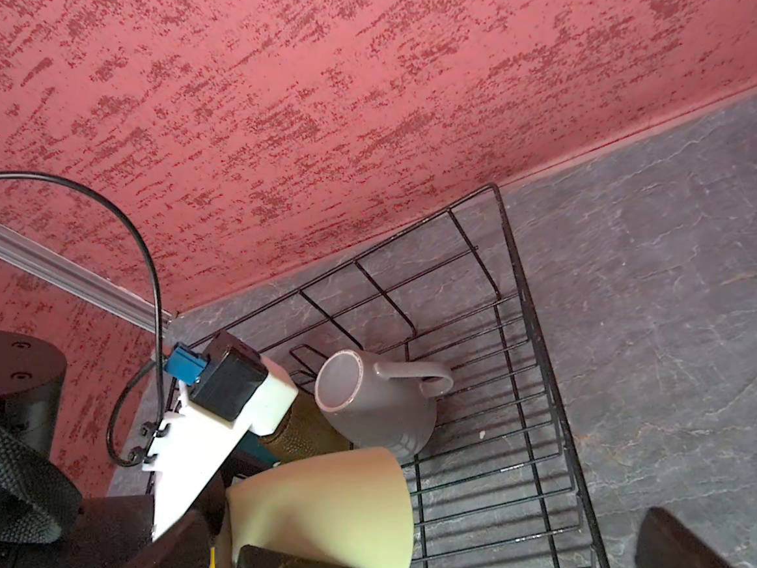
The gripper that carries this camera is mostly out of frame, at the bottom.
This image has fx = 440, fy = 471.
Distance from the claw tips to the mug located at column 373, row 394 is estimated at 0.275 meters.
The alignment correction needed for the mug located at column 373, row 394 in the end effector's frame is 0.038 meters to the left and 0.148 meters down.
